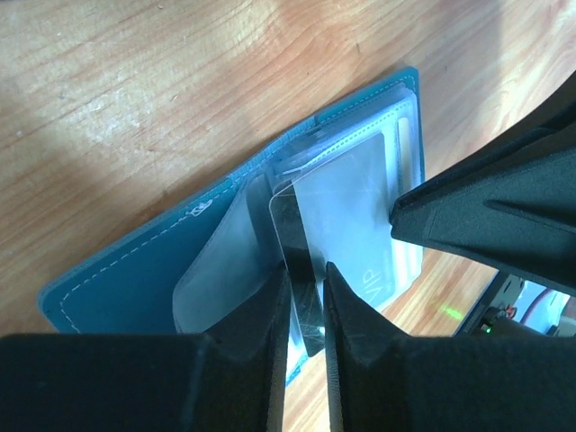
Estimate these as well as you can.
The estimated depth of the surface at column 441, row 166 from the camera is 21.9 cm.
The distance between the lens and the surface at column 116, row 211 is 10.6 cm.
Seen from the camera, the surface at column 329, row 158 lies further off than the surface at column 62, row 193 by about 4.2 cm.
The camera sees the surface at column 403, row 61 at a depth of 16.6 cm.
